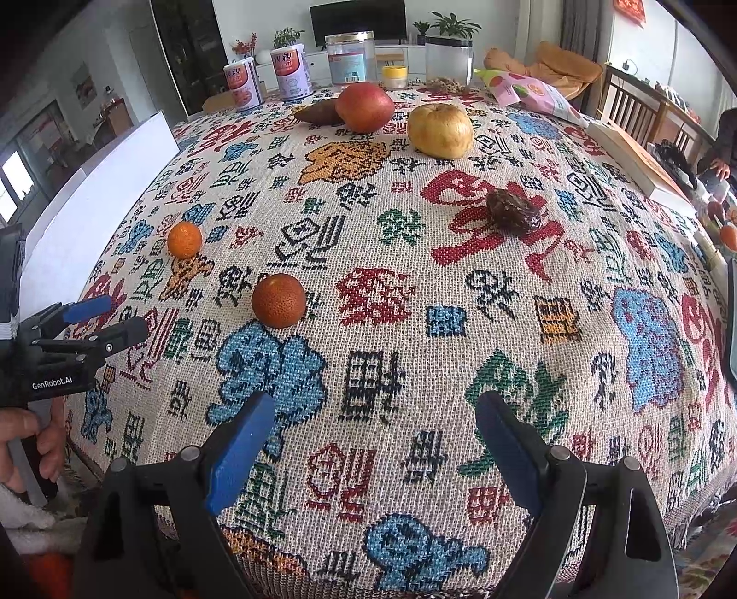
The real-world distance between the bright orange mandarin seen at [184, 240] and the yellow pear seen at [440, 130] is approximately 24.4 cm.
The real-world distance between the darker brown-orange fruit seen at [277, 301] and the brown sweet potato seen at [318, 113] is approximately 30.2 cm.
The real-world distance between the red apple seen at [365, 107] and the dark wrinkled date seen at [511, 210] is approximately 20.3 cm.
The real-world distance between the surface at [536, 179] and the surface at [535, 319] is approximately 17.1 cm.
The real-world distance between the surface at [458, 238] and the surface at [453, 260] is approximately 2.1 cm.
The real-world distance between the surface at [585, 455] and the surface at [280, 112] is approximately 58.6 cm.
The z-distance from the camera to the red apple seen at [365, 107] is 24.9 cm.
